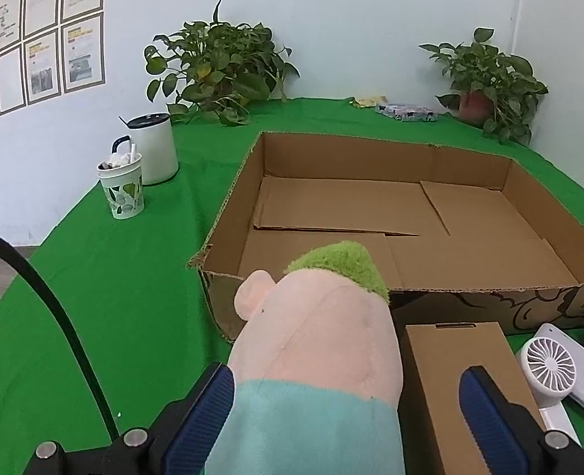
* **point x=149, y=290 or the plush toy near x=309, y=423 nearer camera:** The plush toy near x=309, y=423
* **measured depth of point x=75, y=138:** 1.200m
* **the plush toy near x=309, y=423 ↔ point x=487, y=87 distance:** 1.157m
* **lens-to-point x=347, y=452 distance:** 0.108m
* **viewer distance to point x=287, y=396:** 0.126m
